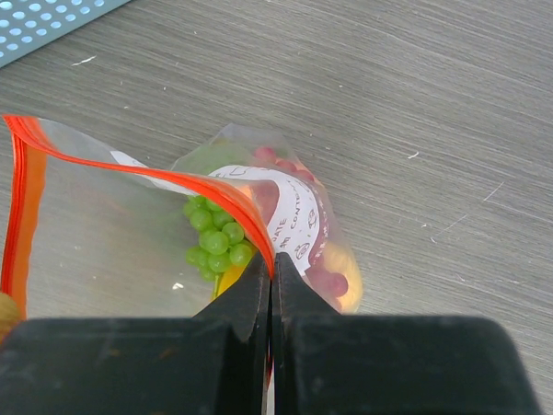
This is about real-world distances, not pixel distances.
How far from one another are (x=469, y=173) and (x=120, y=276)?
37.1cm

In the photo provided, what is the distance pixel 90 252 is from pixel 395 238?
1.008 feet

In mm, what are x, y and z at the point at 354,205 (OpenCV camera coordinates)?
(79, -2, 367)

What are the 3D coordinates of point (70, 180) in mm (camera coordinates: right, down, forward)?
(-205, -26, 357)

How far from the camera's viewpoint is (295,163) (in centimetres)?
36.4

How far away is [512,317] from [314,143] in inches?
10.89

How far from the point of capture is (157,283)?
360 millimetres

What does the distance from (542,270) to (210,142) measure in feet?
1.214

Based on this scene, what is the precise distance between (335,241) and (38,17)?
33.5 centimetres

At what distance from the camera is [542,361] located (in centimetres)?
37.4

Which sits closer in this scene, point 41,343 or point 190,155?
point 41,343

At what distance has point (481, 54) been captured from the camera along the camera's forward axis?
373 millimetres

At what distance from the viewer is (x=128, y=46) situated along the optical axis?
360 mm

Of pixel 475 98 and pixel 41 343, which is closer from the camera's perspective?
pixel 41 343

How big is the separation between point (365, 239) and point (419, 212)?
62 mm

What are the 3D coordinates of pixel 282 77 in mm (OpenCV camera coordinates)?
(6, -130, 365)

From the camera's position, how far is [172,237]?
0.361 m

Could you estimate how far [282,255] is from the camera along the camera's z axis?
0.139 meters

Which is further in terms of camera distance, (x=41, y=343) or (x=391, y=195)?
(x=391, y=195)

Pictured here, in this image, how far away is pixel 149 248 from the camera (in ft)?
1.180

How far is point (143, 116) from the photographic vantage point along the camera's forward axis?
0.360 meters
